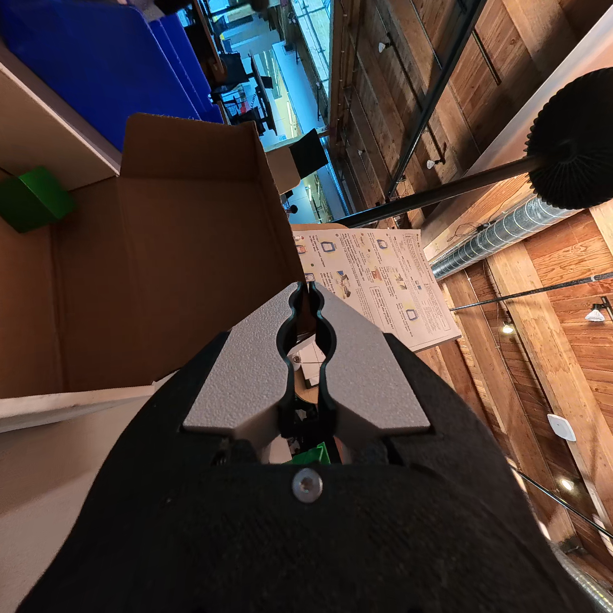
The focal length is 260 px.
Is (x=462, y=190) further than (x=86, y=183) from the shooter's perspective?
Yes

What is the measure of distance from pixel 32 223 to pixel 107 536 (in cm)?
18.8

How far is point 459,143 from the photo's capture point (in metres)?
3.280

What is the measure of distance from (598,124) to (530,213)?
1413 mm

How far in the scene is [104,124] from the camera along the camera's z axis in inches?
10.08

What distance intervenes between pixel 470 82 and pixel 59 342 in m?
4.423

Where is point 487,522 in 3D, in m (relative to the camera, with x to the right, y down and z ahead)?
(0.032, 0.038, 0.045)

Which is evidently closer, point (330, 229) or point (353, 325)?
point (353, 325)

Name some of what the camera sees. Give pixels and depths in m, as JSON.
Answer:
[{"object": "open mailer box", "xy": [166, 248], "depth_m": 0.175}]

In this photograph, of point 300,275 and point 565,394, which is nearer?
point 300,275

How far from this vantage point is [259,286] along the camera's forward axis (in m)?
0.179

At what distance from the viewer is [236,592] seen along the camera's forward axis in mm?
38

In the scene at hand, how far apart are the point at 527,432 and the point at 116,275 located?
545.3cm

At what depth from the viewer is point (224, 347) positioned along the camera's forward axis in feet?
0.287

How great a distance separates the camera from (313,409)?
1726mm

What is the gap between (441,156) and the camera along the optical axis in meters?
3.898

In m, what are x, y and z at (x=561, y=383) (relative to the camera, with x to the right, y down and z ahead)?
(2.801, 0.845, 2.829)

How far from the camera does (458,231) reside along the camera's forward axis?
10.262 ft
